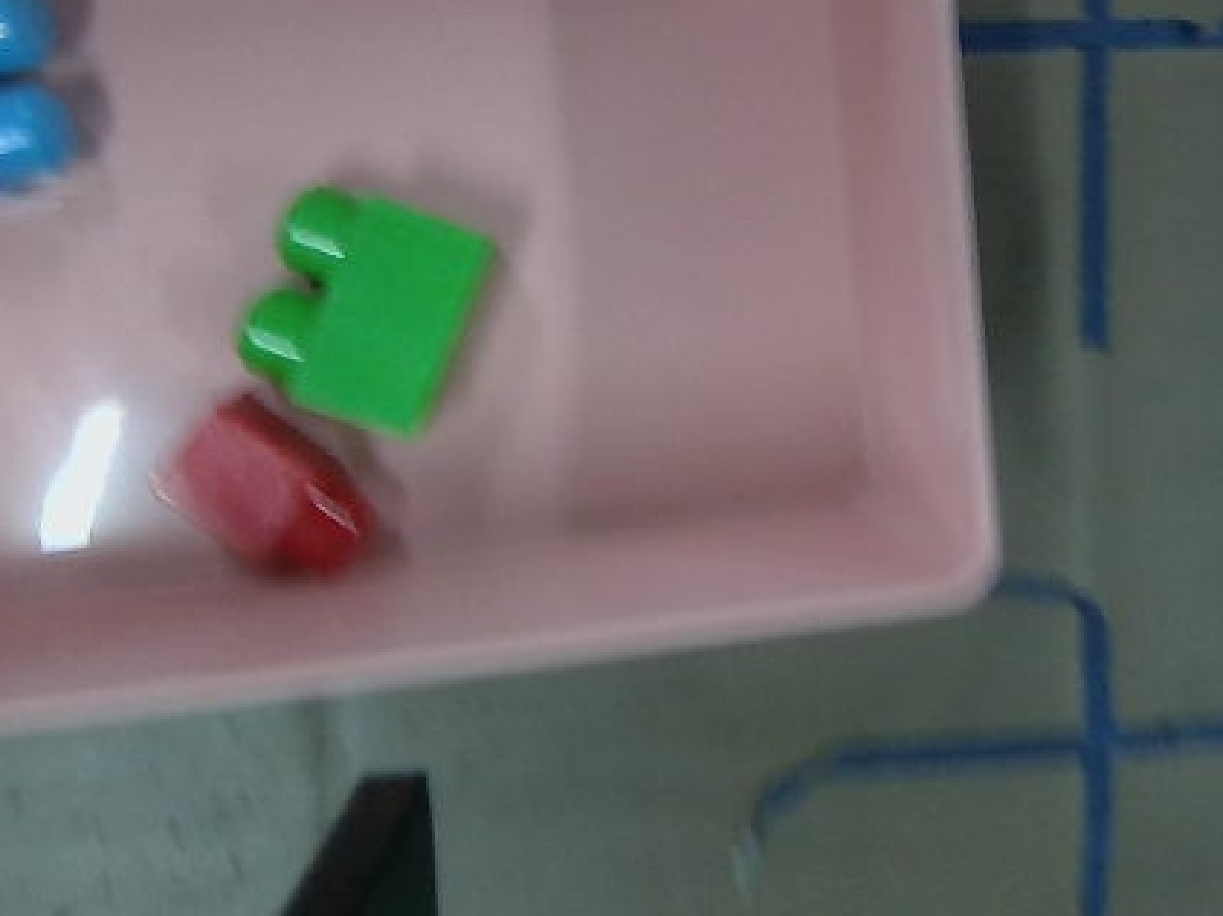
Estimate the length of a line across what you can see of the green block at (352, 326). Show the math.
Real size ≈ 6.3 cm
Edges: (318, 413), (401, 206)
Apparent size = √((401 − 318)² + (413 − 206)²) = 223 px
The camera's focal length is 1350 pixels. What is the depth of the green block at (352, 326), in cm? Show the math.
Depth = focal length × real size ÷ apparent size = 1350 × 6.3 ÷ 223 = 38.1 cm
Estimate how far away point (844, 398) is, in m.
0.433
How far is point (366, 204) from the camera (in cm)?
38.2
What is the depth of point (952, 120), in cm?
32.9
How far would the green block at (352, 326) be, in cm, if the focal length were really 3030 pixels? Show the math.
Depth = focal length × real size ÷ apparent size = 3030 × 6.3 ÷ 223 = 85.6 cm
